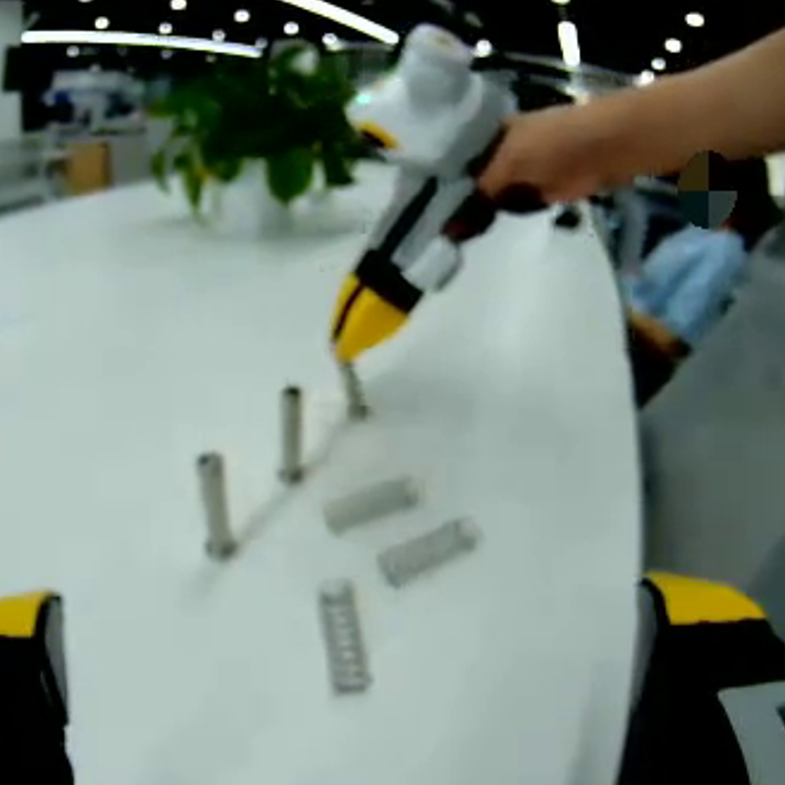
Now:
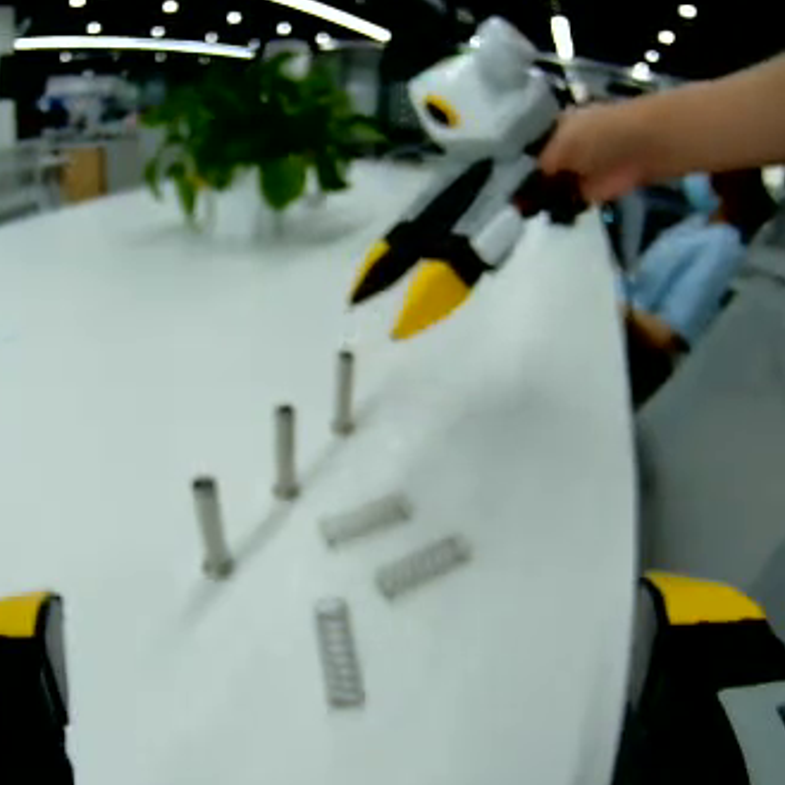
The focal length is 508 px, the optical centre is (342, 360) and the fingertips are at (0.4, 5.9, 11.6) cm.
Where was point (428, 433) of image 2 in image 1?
[436, 418]
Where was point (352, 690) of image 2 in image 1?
[356, 675]
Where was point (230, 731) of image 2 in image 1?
[232, 715]
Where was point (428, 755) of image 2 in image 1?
[433, 743]
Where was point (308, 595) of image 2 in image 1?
[313, 578]
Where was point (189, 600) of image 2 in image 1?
[193, 581]
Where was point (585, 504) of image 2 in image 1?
[591, 495]
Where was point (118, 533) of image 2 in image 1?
[120, 514]
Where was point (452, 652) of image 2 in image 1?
[456, 639]
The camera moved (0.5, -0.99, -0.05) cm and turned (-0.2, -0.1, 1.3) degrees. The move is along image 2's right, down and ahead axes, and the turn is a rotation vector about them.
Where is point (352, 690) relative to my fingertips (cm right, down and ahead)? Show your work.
Match in image 1: (356, 675)
Lens distortion: too large to triangulate
Depth by eye: about 17.9 cm
Right of the camera: about 0.4 cm
Down from the camera: about 13.7 cm
From the fingertips = (right, down, depth) - fingertips = (0.4, 13.7, 17.9) - (0.4, 5.9, 11.6) = (0.0, 7.8, 6.3) cm
Would the fingertips close on that exact spot? no
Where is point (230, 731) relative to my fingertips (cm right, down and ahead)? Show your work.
Match in image 1: (232, 715)
Lens distortion: too large to triangulate
Depth by eye: about 15.8 cm
Right of the camera: about -4.4 cm
Down from the camera: about 14.6 cm
From the fingertips = (right, down, depth) - fingertips = (-4.4, 14.6, 15.8) - (0.4, 5.9, 11.6) = (-4.8, 8.7, 4.2) cm
Would the fingertips close on that exact spot? no
